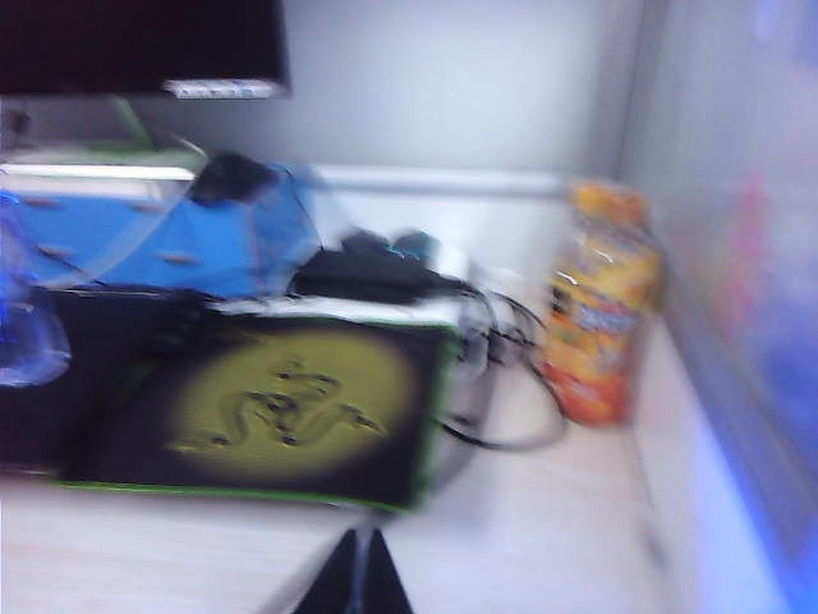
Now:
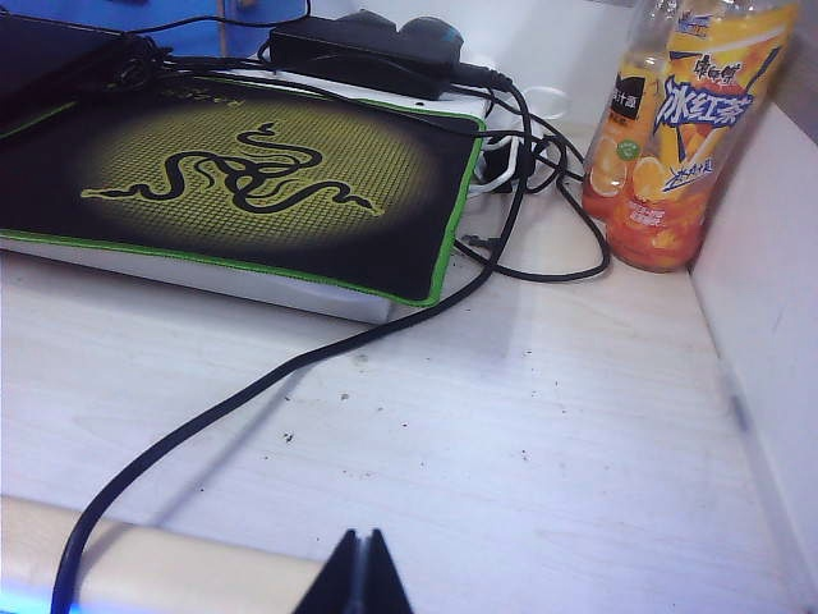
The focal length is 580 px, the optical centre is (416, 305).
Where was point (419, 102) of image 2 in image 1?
[410, 313]
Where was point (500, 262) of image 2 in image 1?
[481, 439]
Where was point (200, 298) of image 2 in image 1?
[261, 504]
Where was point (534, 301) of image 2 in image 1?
[507, 469]
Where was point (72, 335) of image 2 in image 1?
[177, 549]
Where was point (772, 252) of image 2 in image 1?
[666, 430]
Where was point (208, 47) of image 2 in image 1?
[247, 289]
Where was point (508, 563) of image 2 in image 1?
out of view
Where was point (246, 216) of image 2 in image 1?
[294, 452]
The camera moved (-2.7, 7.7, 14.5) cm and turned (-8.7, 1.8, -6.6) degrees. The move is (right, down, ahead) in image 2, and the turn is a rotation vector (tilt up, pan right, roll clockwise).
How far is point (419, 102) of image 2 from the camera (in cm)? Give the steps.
Match in image 1: (410, 313)
Lens distortion: small
With the camera's turn undone = (410, 313) rotated by (8.7, -1.8, 6.6) degrees = (396, 223)
Parallax in y = 223 - 102 = 121 px
Pixels from centre = 223 - 305 = -82 px
Depth = (focal length * move down - pixels from centre * move ahead) / parallax = (580 * 7.7 - (-82) * 14.5) / 121 = (4466 - (-1189)) / 121 = 5655 / 121 = 46.7 cm
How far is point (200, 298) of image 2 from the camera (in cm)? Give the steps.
Match in image 1: (261, 504)
Lens distortion: small
With the camera's turn undone = (261, 504) rotated by (8.7, -1.8, 6.6) degrees = (231, 392)
Parallax in y = 392 - 298 = 94 px
Pixels from centre = 392 - 305 = 87 px
Depth = (focal length * move down - pixels from centre * move ahead) / parallax = (580 * 7.7 - 87 * 14.5) / 94 = (4466 - 1261.5) / 94 = 3204.5 / 94 = 34.1 cm
